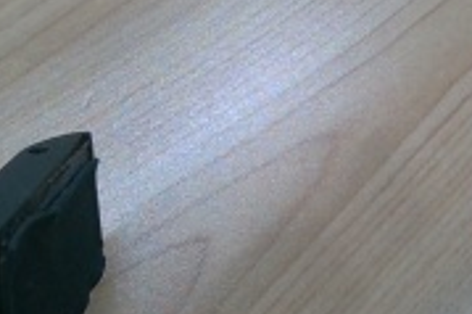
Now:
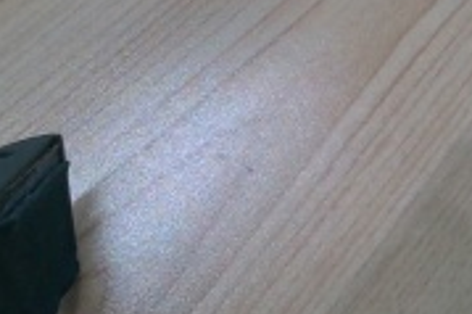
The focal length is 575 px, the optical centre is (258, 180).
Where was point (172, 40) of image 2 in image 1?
[268, 59]
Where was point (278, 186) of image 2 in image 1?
[347, 190]
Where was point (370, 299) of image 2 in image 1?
[415, 291]
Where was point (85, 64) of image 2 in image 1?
[196, 68]
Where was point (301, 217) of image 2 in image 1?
[365, 218]
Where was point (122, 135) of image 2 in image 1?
[223, 131]
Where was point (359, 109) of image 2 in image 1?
[416, 138]
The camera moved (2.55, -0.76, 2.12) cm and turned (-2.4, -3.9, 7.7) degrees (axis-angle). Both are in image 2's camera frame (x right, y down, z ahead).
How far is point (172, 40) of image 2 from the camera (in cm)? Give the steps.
Match in image 1: (268, 59)
Lens distortion: small
Without the rotation = (268, 59) rotated by (2.4, 3.9, -7.7) degrees = (289, 30)
Disparity in x = 289 − 172 = 117 px
Pixels from centre = 289 − 258 = 31 px
Depth = (focal length × move right − pixels from centre × move ahead) / disparity = (575 × 2.55 − 31 × 2.12) / 117 = (1466.25 − 65.72) / 117 = 1400.53 / 117 = 12.0 cm
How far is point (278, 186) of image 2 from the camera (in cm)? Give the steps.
Match in image 1: (347, 190)
Lens distortion: small
Without the rotation = (347, 190) rotated by (2.4, 3.9, -7.7) degrees = (386, 151)
Disparity in x = 386 − 278 = 108 px
Pixels from centre = 386 − 258 = 128 px
Depth = (focal length × move right − pixels from centre × move ahead) / disparity = (575 × 2.55 − 128 × 2.12) / 108 = (1466.25 − 271.36) / 108 = 1194.89 / 108 = 11.1 cm
